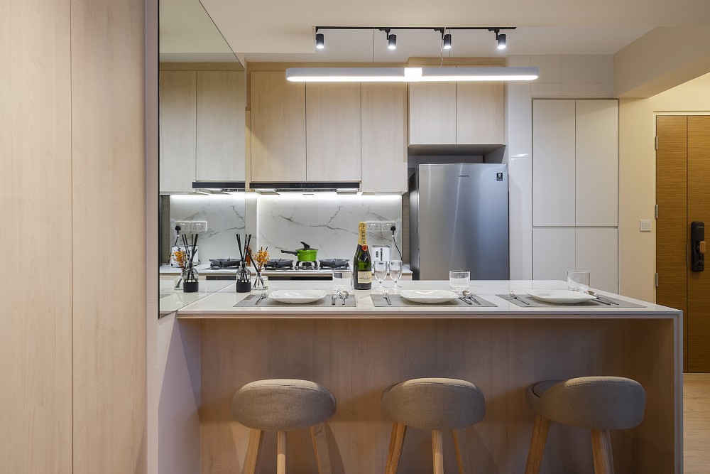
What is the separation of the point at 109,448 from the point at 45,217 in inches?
27.9

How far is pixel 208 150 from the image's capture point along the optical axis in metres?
2.06

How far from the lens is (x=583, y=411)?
1.46 m

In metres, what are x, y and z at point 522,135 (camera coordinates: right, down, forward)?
(1.43, -0.87, 3.62)

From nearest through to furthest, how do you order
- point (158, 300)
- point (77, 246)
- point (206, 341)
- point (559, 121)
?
1. point (77, 246)
2. point (158, 300)
3. point (206, 341)
4. point (559, 121)

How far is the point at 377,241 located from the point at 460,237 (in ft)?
3.03

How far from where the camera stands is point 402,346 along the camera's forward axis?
6.36ft

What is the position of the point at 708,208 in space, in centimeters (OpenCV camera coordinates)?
(309, -25, 369)

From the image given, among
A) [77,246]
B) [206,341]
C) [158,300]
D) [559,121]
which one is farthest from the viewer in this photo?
[559,121]

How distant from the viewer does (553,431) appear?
195 cm

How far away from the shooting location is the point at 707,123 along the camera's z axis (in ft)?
12.1

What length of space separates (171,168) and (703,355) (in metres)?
4.46

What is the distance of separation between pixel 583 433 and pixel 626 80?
2895 millimetres

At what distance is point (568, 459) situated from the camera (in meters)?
1.95

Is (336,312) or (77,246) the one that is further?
(336,312)

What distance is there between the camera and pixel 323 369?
1938 millimetres

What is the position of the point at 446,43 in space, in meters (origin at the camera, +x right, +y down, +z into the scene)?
(0.63, -1.34, 2.94)

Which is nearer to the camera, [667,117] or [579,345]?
[579,345]

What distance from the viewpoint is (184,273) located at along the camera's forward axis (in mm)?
1823

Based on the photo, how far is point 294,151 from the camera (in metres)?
3.74

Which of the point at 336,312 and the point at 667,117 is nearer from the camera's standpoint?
the point at 336,312

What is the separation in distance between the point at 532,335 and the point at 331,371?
0.94 meters

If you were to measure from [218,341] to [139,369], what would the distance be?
538 millimetres
